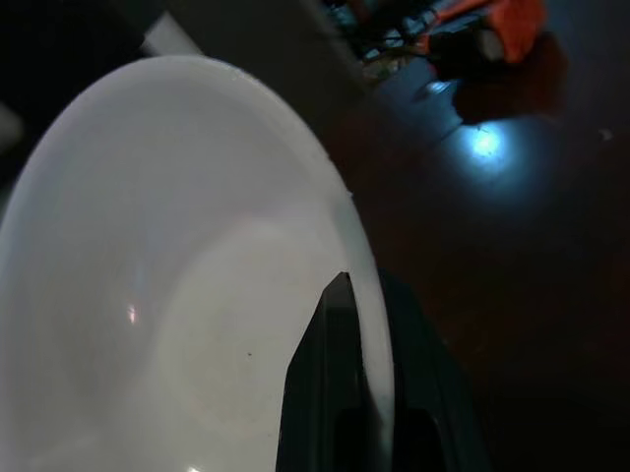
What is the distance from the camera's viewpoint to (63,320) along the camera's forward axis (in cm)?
14.4

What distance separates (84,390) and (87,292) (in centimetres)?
3.5

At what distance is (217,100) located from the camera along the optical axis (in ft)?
0.31

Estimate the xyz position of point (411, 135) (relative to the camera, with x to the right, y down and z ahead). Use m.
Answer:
(0.103, -0.102, 0.423)

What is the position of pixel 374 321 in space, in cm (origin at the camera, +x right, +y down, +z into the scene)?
(1.0, 1.6, 7.0)

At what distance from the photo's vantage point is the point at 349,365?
6.7cm

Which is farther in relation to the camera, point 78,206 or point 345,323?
point 78,206

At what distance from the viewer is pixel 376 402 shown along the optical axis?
68 mm

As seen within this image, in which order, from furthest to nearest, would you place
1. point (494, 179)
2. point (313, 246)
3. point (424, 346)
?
point (494, 179)
point (313, 246)
point (424, 346)

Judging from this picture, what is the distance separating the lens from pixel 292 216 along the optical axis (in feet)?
0.39

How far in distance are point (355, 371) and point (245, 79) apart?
61 millimetres

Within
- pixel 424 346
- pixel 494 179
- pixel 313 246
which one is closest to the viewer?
pixel 424 346

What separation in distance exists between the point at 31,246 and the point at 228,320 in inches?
2.84

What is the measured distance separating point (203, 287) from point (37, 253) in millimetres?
58

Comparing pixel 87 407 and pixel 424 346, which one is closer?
pixel 424 346

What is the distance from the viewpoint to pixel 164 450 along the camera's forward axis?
13.9cm

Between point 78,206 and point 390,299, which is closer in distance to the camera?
point 390,299

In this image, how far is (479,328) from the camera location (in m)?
0.22

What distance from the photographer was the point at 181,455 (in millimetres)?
138

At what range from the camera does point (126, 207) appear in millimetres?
140

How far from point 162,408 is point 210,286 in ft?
0.16

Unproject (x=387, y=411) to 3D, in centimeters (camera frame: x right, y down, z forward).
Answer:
(1.2, 3.0, 6.7)
